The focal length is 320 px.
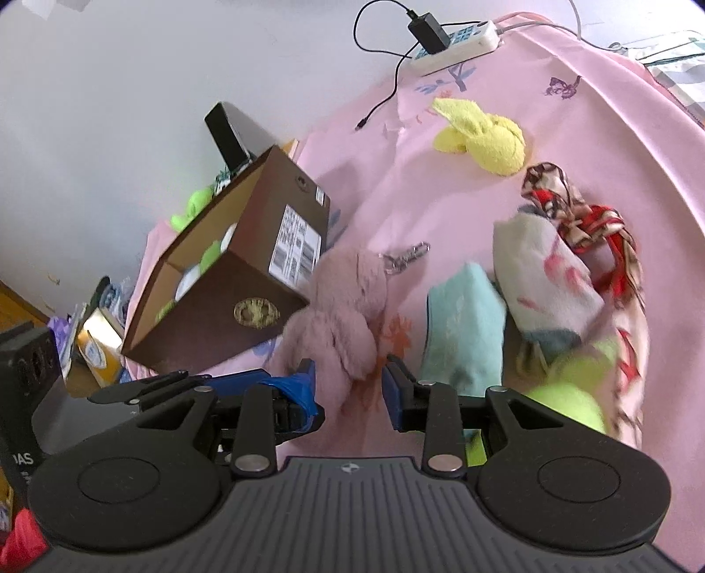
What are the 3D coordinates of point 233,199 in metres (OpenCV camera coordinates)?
(-0.173, -0.127, 0.447)

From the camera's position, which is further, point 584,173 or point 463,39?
point 463,39

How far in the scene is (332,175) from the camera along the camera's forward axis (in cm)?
47.9

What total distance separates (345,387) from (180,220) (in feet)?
2.31

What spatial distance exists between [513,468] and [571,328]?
0.11 m

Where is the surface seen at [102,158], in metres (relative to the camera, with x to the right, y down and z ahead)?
(-0.765, -0.389, 0.733)

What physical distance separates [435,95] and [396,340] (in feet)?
1.25

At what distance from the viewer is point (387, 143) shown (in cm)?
41.8

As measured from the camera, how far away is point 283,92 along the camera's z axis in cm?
62.0

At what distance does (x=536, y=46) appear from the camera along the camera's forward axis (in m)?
0.32

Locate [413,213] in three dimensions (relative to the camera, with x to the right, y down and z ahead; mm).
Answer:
(58, -69, 305)

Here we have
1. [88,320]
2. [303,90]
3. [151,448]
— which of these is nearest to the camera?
[151,448]

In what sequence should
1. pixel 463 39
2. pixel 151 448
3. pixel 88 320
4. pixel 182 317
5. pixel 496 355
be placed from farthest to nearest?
pixel 88 320 → pixel 463 39 → pixel 182 317 → pixel 496 355 → pixel 151 448

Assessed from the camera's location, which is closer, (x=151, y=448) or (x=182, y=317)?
(x=151, y=448)

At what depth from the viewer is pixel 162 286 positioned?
1.665 feet

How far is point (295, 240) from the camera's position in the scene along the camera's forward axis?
0.33 metres

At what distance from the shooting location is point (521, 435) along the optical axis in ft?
0.20

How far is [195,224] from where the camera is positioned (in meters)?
0.48

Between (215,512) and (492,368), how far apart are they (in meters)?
0.13

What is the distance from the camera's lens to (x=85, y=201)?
0.86 m

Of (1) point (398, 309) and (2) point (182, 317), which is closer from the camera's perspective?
(1) point (398, 309)

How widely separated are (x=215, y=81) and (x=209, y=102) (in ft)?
0.19

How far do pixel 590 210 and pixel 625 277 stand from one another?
4.6 centimetres
